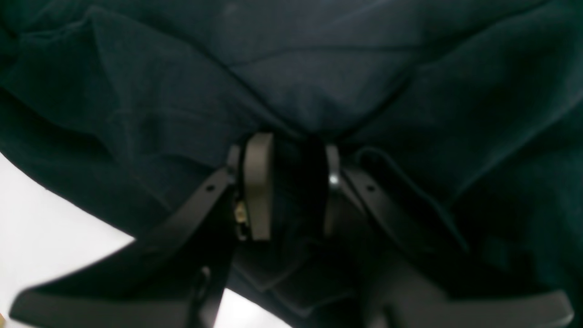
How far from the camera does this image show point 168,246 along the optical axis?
5.9 centimetres

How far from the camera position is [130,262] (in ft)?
0.177

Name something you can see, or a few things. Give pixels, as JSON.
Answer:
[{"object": "T-shirt", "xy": [318, 68]}]
